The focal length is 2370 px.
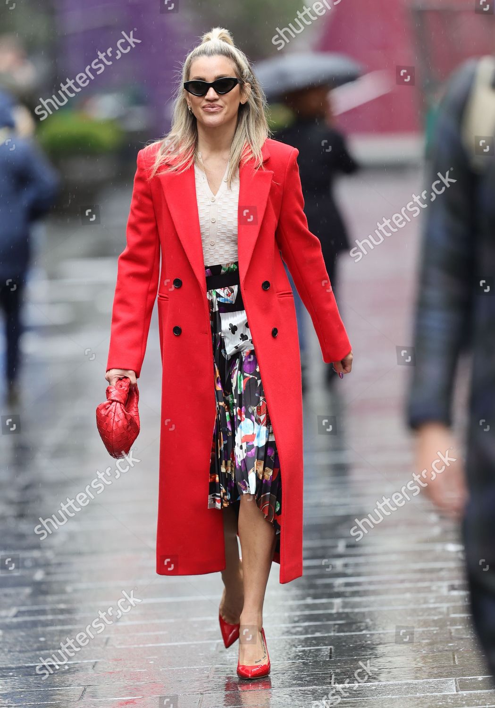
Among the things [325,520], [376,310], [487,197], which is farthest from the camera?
[376,310]

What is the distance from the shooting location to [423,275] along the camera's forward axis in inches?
164

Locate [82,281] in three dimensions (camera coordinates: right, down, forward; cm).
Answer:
(-197, -87, 2839)

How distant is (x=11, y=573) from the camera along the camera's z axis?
33.6 feet

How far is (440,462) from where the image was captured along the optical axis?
13.7 feet

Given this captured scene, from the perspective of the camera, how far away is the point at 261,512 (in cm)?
776

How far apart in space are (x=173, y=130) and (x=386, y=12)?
45549 mm

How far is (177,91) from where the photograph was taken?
8.38m

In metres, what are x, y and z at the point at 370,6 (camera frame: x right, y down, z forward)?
(2.79, -7.90, 54.00)

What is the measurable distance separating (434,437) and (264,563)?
147 inches

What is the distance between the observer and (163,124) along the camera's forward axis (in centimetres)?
5481

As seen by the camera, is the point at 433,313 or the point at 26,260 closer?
the point at 433,313

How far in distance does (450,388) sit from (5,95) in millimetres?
11619

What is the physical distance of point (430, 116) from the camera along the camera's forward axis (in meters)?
35.6

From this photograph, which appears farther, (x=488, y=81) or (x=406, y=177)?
(x=406, y=177)

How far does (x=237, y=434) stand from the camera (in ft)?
25.4

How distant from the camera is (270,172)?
7.71m

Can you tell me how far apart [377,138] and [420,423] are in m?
55.3

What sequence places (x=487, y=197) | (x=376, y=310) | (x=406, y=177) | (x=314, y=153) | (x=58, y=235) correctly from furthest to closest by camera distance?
(x=406, y=177) > (x=58, y=235) > (x=376, y=310) > (x=314, y=153) > (x=487, y=197)

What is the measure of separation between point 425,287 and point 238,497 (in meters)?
3.86

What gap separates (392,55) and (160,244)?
5048 centimetres

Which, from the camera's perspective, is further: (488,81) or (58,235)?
(58,235)

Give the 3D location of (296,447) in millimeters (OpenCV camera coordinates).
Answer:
(158, 304, 7734)
